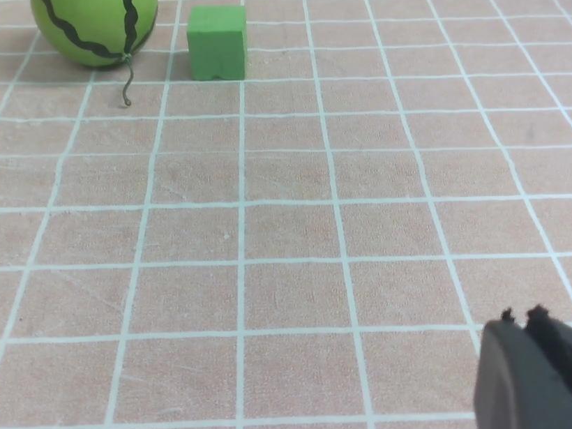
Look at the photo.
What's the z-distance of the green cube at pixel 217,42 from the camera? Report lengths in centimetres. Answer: The depth is 39.6 centimetres.
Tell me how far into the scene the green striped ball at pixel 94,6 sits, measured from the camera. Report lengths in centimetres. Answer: Estimated at 37.4 centimetres.
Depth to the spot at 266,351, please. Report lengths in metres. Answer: About 0.260 metres from the camera.
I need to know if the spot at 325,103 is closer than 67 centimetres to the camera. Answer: yes
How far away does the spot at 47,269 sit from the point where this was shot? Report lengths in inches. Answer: 11.5 inches, roughly.
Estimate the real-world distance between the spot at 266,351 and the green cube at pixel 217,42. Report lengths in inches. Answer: About 8.5 inches apart.
